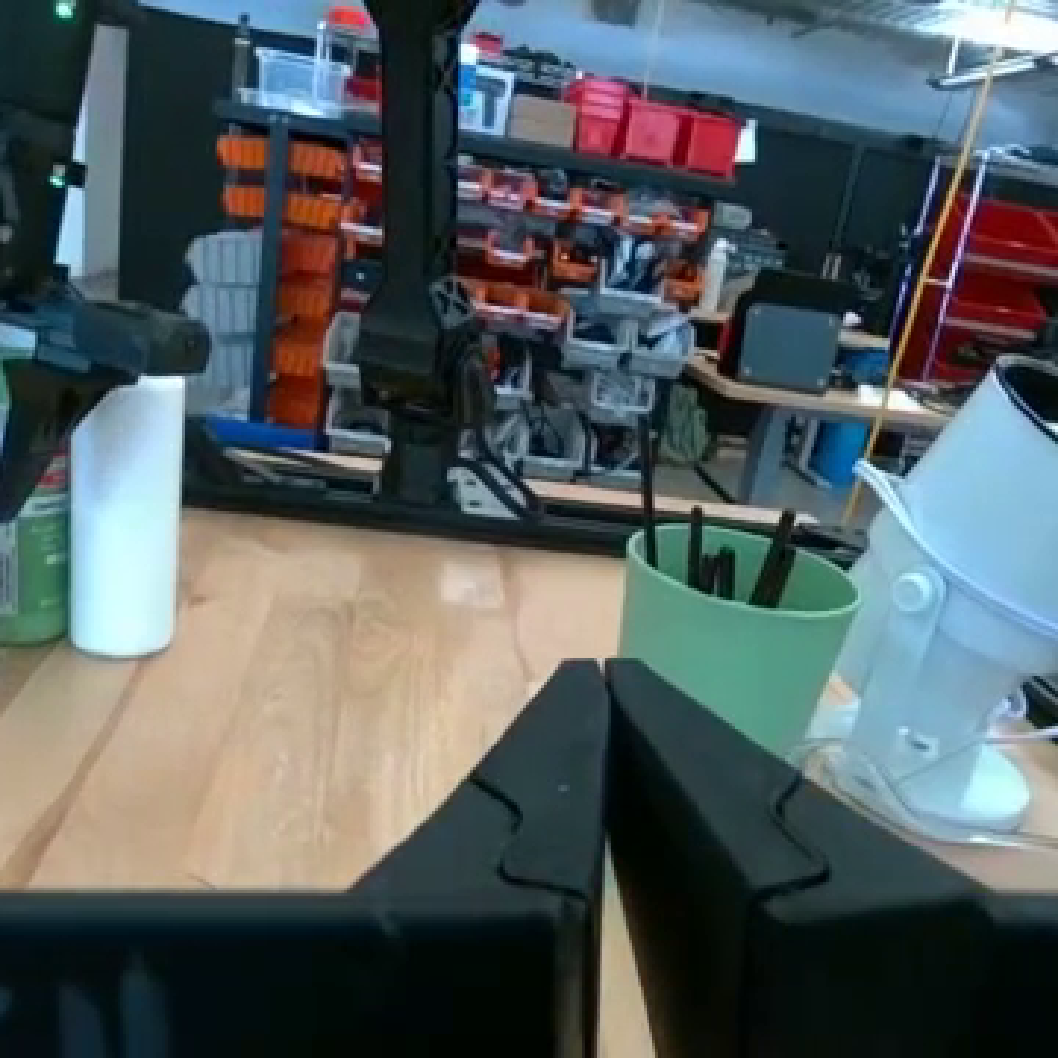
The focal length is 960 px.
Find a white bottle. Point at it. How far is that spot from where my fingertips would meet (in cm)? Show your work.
Where the fingertips would meet: at (597, 697), depth ≈ 10.9 cm
White bottle: at (127, 506), depth ≈ 43.6 cm
Forward = object depth - fingertip depth = 43.6 - 10.9 = 32.7 cm
Right of the fingertips ≈ -18.2 cm
Down from the fingertips ≈ -3.1 cm
Total distance = √(forward² + right² + down²) = √(32.7² + (-18.2)² + (-3.1)²) = 37.6 cm
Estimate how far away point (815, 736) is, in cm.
47.7
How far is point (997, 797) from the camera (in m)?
0.444
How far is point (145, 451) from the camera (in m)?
0.430
